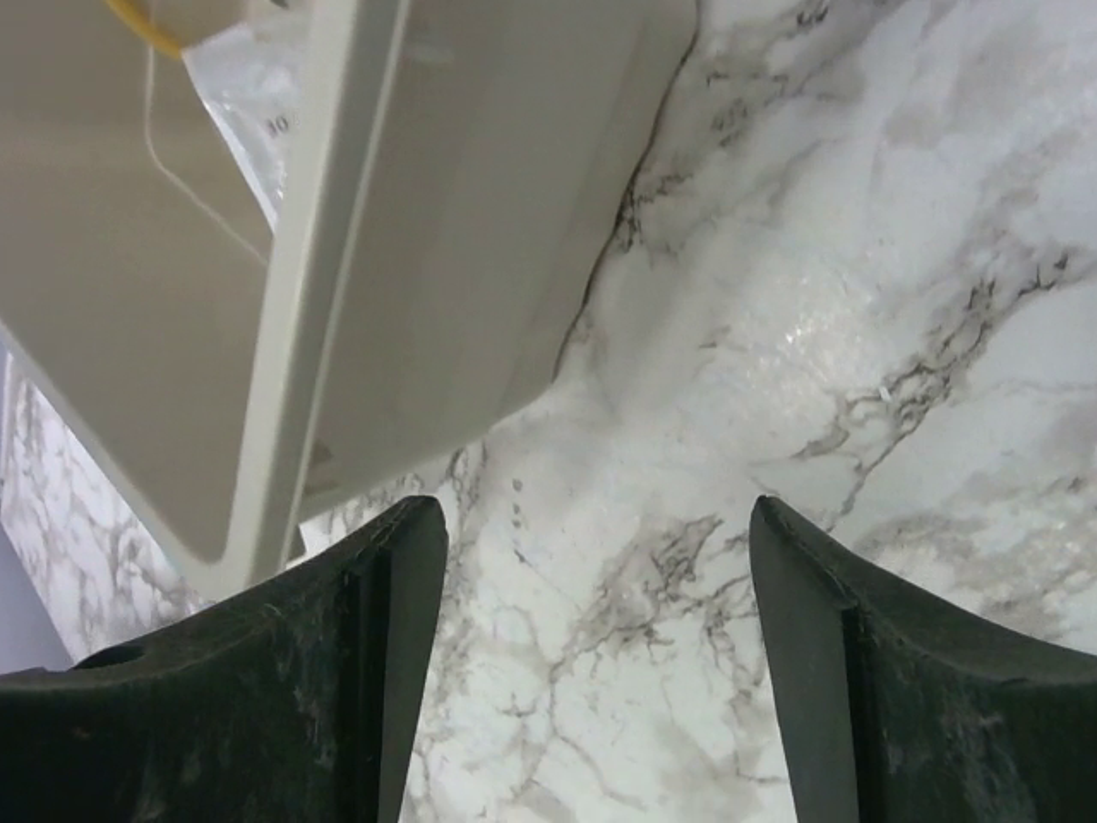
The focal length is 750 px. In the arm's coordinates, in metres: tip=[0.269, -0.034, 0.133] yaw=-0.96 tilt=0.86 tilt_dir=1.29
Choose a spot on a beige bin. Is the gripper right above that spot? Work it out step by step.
Beige bin: pixel (261, 367)
Going straight down, the gripper lands at: (823, 401)
Gap right in the image ≈ -0.071 m
Gap up in the image ≈ 0.026 m
Image right, in the arm's axes = (cos(yaw), sin(yaw)) = (cos(-0.96), sin(-0.96)) = (0.574, -0.819)
Image up, in the arm's axes = (-sin(yaw), cos(yaw)) = (0.819, 0.574)
Move = gap right × image right + gap up × image up = -0.071 × (0.574, -0.819) + 0.026 × (0.819, 0.574) = (-0.019, 0.073) m
Goal = tip + move = (0.269, -0.034) + (-0.019, 0.073) = (0.250, 0.039) m
Length of the move = √((-0.019)² + 0.073²) = 0.075 m
Lined up (within 0.02 m)? 0.075 ≥ 0.02, so no
